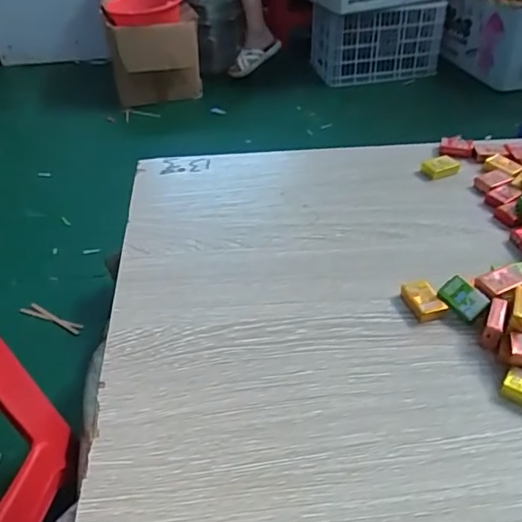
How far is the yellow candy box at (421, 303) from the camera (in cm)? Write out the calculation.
Endpoints: (407, 282), (436, 318)
Actual size ≈ 2.8 cm
Size in pixels = sqrt((436 - 407)^2 + (318 - 282)^2) = 46 px
Focal length ≈ 540 px
Depth = focal length * actual size / size in pixels = 540 * 2.8 / 46 = 32.9 cm
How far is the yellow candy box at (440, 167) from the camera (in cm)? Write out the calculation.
Endpoints: (420, 172), (459, 162)
Actual size ≈ 3.2 cm
Size in pixels = sqrt((459 - 420)^2 + (172 - 162)^2) = 40 px
Depth = focal length * actual size / size in pixels = 540 * 3.2 / 40 = 43.2 cm
